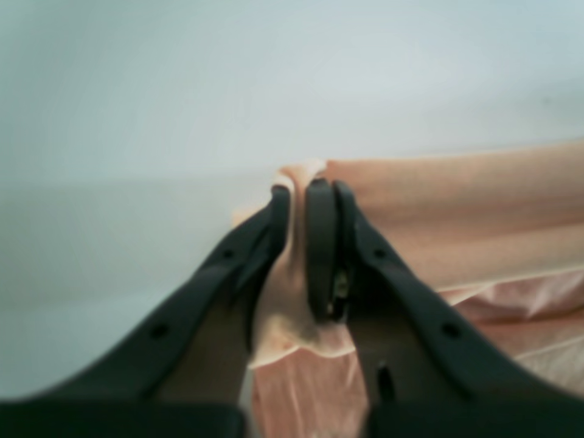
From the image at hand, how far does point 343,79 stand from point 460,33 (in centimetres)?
8.2

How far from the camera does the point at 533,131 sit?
20.7 cm

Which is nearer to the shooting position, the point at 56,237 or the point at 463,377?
the point at 463,377

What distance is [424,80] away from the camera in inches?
8.06

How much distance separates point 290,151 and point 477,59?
0.438ft

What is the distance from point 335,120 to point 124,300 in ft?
0.555

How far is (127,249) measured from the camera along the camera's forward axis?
20.3cm

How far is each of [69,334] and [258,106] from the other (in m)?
0.179

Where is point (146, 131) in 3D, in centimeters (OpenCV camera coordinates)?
(-8.6, -5.2, 20.2)

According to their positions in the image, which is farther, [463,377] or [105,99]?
[105,99]

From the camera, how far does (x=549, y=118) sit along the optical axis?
0.680 feet

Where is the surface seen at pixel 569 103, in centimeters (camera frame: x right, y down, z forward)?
(18.3, -7.6, 20.8)

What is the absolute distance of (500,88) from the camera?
0.205 metres

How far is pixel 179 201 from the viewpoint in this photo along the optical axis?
203mm

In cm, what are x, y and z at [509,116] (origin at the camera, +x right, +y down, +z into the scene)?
(14.1, -6.6, 20.6)

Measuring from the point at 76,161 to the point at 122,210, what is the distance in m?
0.039

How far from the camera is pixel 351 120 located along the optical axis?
0.205 m

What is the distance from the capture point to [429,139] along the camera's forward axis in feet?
0.676

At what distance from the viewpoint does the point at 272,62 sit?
0.203 m

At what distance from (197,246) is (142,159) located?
0.061 metres
